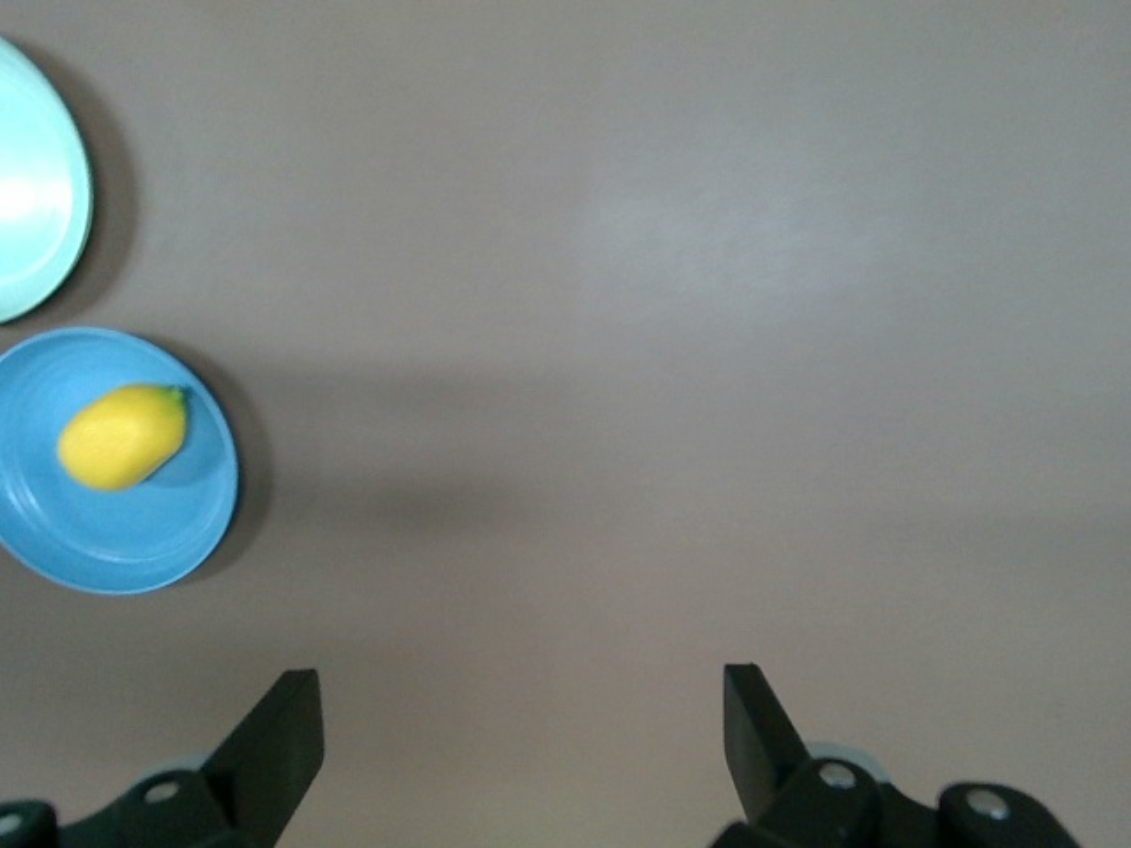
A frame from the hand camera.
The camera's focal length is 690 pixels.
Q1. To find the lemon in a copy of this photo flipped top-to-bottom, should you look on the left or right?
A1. Left.

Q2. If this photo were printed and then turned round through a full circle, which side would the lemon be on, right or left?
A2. Left.

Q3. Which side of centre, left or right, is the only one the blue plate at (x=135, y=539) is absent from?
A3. Right.

